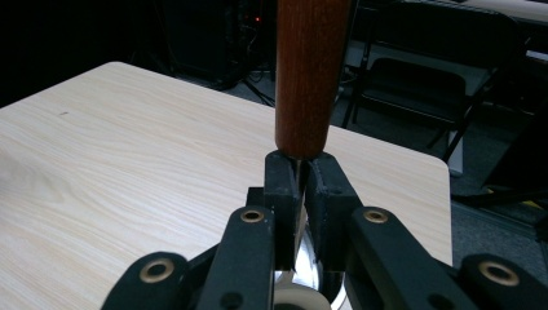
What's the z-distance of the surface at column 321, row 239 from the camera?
approximately 8.0 cm
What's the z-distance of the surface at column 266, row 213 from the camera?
approximately 7.2 cm
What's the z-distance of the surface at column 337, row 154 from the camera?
approximately 49.1 cm
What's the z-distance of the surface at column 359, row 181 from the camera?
approximately 44.5 cm
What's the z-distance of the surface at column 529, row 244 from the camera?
approximately 108.7 cm
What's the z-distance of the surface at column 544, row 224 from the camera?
approximately 111.5 cm
